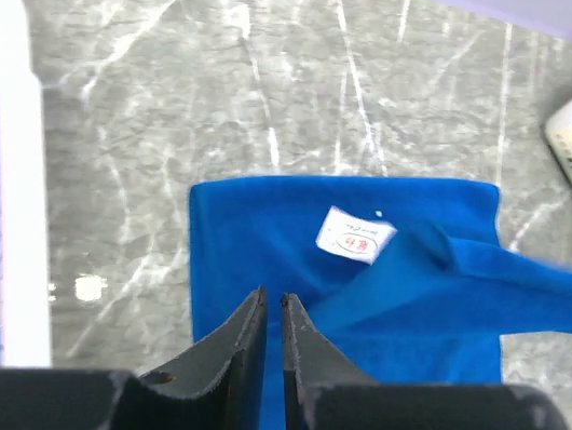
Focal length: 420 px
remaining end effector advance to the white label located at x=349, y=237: 16.0 centimetres
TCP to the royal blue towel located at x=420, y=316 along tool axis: 11.2 centimetres
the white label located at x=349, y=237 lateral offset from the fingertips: 5.4 centimetres right
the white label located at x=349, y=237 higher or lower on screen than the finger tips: higher
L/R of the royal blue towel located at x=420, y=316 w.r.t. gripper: right
